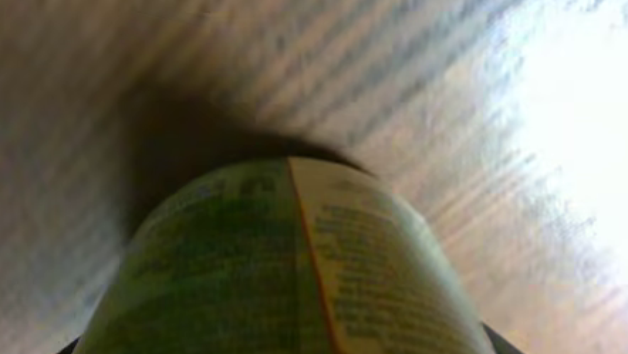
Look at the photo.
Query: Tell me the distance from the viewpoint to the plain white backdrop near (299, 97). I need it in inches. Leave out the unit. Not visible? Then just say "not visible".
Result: not visible
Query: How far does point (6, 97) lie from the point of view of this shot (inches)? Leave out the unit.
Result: 3.1
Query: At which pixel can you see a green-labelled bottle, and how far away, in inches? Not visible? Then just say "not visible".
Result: (273, 262), 2.3 in
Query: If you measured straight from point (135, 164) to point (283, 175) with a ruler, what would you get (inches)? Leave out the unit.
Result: 1.2
